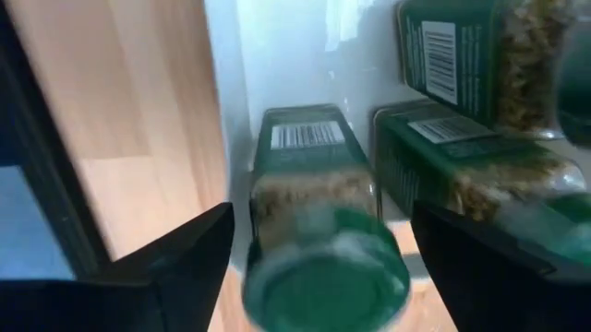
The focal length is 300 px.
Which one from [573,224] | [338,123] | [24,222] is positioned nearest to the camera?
[573,224]

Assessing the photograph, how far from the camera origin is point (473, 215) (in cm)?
9.4

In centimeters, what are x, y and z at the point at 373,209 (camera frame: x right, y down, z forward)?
(2.3, 1.3, 8.9)

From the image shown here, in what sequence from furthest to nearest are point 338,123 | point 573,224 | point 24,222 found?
1. point 24,222
2. point 338,123
3. point 573,224

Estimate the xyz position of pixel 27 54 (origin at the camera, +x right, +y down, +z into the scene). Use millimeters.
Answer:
(-135, -56, 149)

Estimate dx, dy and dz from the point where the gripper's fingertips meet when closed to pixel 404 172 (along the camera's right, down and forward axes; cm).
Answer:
(3.8, -1.5, 2.5)

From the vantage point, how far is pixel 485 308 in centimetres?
7.3

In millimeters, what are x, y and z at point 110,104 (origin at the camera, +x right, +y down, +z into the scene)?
(-101, -33, 162)

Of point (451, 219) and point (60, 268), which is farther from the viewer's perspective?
point (60, 268)

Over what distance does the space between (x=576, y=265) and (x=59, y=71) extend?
0.214 meters

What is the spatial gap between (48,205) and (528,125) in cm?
24.5

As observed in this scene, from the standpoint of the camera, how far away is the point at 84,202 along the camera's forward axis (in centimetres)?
18.8

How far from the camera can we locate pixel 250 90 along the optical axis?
0.156 m

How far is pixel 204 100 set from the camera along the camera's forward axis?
0.535 feet

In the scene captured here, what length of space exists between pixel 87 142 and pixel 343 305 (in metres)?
0.170

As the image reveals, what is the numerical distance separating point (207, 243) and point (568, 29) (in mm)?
108

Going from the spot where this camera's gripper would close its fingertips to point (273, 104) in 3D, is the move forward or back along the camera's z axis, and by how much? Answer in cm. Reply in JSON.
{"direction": "forward", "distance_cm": 5.2}

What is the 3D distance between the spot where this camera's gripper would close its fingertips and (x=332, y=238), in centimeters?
3.5

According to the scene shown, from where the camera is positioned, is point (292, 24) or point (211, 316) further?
point (292, 24)

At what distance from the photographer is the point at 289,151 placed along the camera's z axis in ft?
0.363

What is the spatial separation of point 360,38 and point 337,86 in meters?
0.026

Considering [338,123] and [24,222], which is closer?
[338,123]

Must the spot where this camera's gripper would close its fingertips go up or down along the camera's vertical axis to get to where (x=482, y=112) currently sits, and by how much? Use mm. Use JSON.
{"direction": "up", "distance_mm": 37}

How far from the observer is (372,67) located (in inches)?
6.05

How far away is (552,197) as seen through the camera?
0.087 metres

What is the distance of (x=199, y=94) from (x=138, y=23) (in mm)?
43

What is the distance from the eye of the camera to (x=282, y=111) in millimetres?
157
